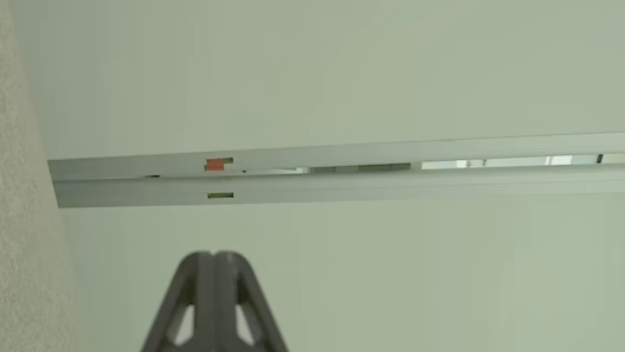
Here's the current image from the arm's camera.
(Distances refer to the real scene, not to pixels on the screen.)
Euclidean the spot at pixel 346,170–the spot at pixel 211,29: 0.247 m
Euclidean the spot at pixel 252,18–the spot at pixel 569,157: 0.423 m
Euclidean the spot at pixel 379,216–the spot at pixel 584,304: 0.326 m
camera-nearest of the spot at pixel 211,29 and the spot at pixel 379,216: the spot at pixel 211,29
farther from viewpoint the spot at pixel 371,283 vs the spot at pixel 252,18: the spot at pixel 371,283
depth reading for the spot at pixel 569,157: 0.787 m
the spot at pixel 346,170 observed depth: 0.775 m
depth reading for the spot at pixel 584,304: 0.883 m
